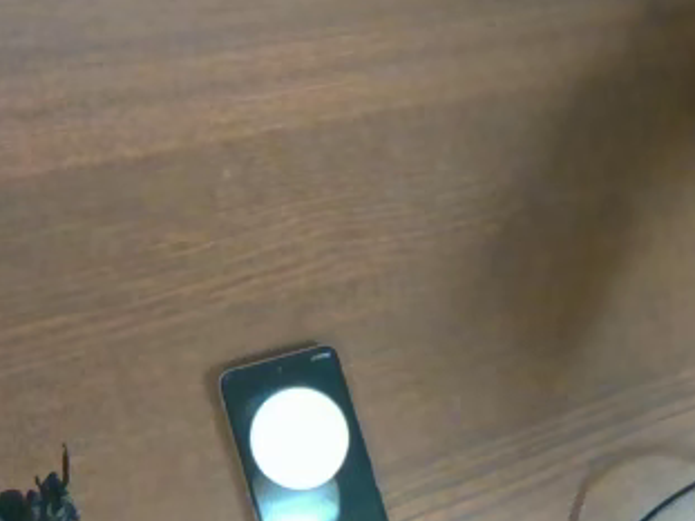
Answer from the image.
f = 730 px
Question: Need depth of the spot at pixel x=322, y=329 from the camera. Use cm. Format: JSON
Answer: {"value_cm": 44.5}

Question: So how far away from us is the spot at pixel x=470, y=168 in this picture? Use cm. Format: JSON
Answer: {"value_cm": 51.3}

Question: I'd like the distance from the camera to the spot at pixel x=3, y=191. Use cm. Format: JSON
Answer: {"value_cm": 42.1}

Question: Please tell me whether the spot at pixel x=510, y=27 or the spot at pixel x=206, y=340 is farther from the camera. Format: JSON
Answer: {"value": "spot at pixel x=510, y=27"}

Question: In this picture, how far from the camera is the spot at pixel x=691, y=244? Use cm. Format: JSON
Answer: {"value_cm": 54.9}

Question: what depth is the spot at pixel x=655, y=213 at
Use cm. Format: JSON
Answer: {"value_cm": 54.9}

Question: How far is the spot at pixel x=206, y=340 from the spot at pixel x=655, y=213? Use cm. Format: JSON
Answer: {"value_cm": 35.4}

